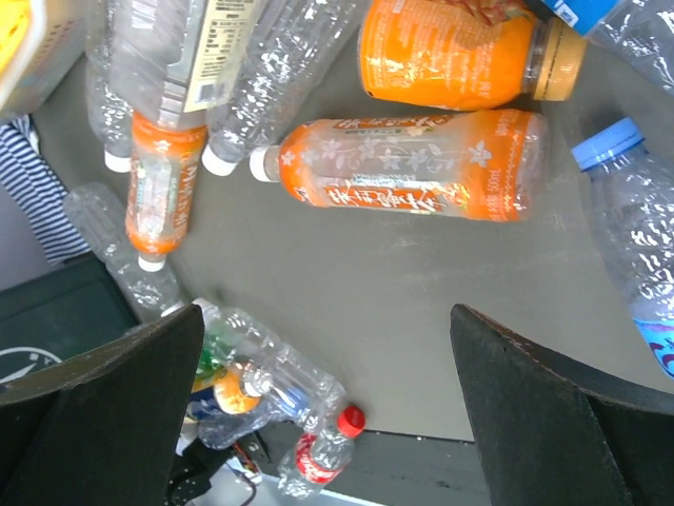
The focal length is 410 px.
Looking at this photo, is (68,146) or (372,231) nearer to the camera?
(372,231)

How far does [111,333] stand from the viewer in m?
0.634

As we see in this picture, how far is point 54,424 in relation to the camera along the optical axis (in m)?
0.069

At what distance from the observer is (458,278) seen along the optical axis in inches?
13.07

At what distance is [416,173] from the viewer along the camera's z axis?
248mm

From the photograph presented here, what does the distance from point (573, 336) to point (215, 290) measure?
15.54 inches

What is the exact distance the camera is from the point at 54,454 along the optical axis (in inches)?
2.72

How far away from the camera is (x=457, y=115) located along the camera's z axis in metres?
0.250

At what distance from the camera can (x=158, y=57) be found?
0.990ft

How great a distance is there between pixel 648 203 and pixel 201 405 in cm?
52.9

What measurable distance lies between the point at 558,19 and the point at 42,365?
2.213 ft

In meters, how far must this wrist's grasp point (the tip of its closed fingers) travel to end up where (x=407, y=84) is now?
0.152

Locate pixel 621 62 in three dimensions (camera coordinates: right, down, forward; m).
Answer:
(0.155, -0.106, 0.222)

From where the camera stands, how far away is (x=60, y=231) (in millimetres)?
670

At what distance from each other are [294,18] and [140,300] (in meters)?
0.405

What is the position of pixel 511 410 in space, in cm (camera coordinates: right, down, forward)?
(4.2, 3.7, 9.9)

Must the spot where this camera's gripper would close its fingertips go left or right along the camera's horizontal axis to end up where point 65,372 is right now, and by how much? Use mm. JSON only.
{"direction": "left", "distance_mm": 53}

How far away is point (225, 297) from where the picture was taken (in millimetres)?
517

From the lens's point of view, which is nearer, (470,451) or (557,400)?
(557,400)

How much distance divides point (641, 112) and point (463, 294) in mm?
169

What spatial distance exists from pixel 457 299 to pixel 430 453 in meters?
0.198

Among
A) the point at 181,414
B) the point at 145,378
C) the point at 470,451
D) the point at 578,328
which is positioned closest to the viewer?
the point at 145,378

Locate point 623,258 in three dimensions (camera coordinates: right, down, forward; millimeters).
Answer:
(158, 1, 225)

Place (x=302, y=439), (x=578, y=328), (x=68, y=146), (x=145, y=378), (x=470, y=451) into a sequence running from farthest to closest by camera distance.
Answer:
(x=68, y=146) → (x=302, y=439) → (x=470, y=451) → (x=578, y=328) → (x=145, y=378)

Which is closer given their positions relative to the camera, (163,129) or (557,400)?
(557,400)

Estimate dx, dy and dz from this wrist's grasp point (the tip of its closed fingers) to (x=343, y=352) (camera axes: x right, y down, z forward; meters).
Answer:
(0.011, 0.083, 0.294)

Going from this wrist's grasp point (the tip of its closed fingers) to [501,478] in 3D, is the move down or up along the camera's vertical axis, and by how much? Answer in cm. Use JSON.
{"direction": "down", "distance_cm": 3.7}
